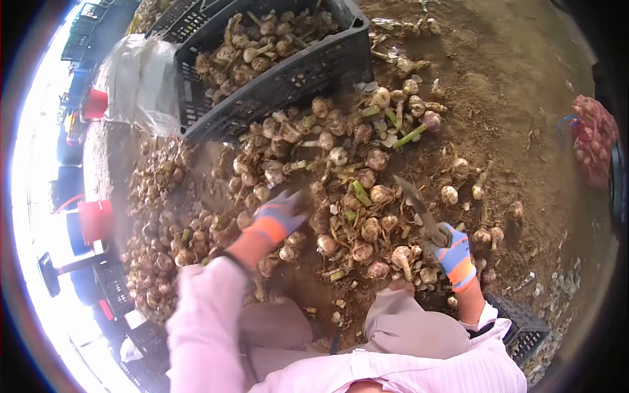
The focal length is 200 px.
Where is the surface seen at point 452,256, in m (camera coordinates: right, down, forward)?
(0.216, 0.109, 0.259)

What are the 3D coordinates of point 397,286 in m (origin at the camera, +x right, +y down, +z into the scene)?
(0.207, 0.254, 0.451)

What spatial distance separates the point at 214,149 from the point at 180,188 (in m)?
0.251

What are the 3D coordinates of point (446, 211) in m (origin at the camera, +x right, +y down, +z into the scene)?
(0.320, 0.054, 0.427)

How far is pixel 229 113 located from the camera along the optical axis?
14.80 inches

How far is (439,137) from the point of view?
433mm

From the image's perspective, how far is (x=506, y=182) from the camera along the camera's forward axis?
0.392 meters

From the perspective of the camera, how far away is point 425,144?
1.445ft

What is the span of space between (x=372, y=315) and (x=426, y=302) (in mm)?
178

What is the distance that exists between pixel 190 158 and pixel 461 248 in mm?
807

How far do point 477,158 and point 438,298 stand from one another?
1.337 ft

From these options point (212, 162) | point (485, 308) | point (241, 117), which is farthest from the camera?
point (212, 162)

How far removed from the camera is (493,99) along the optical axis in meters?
0.379

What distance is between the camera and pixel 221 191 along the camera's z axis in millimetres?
600

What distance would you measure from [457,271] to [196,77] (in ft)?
2.429

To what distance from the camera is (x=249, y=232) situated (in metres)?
0.345

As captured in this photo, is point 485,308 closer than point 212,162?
Yes

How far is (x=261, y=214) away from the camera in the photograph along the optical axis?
380mm

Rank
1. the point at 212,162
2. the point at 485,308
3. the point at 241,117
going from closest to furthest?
the point at 485,308 → the point at 241,117 → the point at 212,162

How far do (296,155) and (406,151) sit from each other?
28.3 cm

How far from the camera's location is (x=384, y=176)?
479 mm
